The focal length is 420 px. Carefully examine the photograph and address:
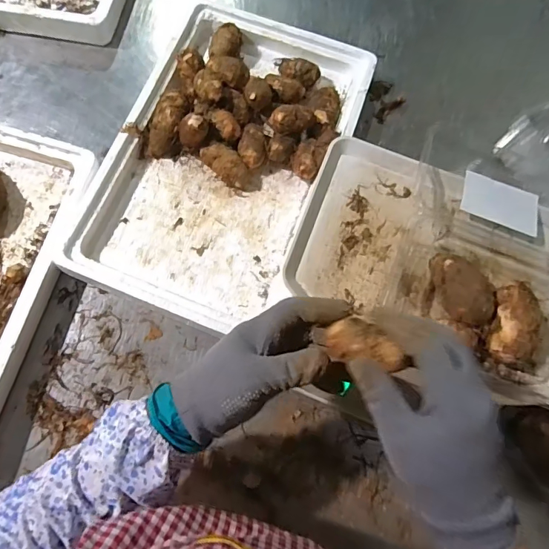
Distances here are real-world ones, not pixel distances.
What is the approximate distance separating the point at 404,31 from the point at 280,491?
0.71 metres

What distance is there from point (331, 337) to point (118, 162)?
0.37 m

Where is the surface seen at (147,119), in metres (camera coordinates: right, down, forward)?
(-0.180, -0.219, 0.556)

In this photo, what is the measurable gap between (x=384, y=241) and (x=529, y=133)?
0.28m

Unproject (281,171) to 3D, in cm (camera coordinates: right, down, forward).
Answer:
(0.6, -14.7, 59.3)

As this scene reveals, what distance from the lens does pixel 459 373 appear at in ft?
0.97

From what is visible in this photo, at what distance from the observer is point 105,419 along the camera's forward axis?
333 millimetres

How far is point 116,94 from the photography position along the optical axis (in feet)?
1.99

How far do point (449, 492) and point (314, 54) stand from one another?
0.59 m

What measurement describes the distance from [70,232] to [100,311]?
0.357 ft

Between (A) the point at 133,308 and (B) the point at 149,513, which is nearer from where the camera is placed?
(B) the point at 149,513

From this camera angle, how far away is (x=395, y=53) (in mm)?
698

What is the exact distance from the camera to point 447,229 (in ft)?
1.64

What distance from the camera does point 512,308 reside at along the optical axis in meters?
0.44

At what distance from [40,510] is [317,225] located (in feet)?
1.18

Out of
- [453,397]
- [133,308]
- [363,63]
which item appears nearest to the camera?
[453,397]

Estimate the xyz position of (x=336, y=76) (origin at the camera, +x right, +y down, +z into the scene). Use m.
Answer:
(0.091, -0.306, 0.646)

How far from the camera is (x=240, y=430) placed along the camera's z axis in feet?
1.71

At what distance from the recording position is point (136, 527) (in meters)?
0.30

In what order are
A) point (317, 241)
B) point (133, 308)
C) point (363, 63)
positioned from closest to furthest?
point (317, 241) → point (133, 308) → point (363, 63)

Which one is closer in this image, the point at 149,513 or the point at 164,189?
the point at 149,513

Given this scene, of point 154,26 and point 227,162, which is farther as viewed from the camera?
point 154,26

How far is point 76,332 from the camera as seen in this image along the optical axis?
51.1 centimetres
